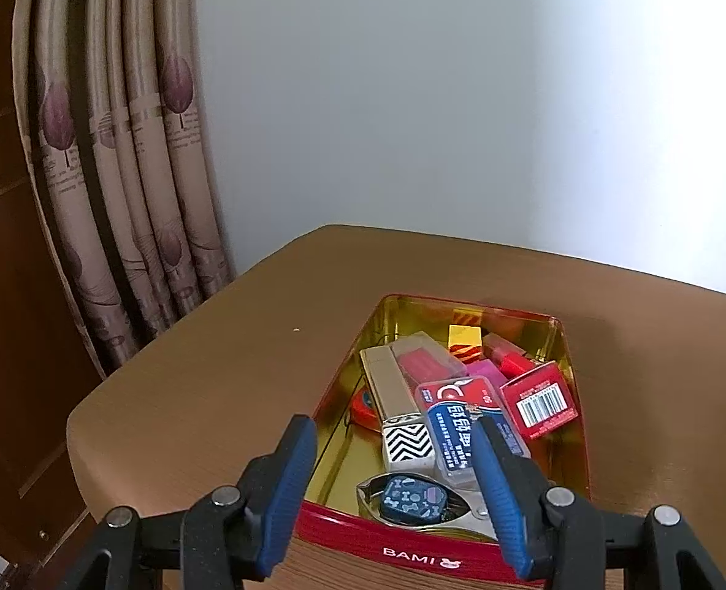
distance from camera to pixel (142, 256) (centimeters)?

71.1

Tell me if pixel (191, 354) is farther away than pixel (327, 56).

no

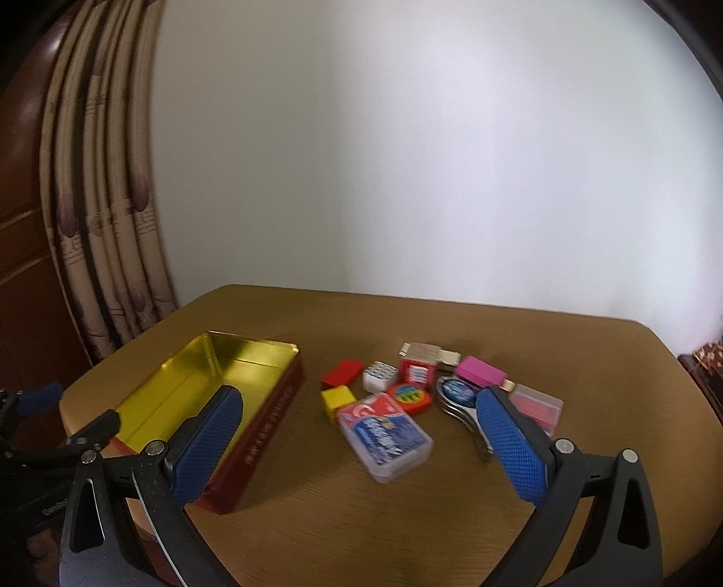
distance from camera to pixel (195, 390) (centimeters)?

33.5

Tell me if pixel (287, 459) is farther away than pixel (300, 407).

no

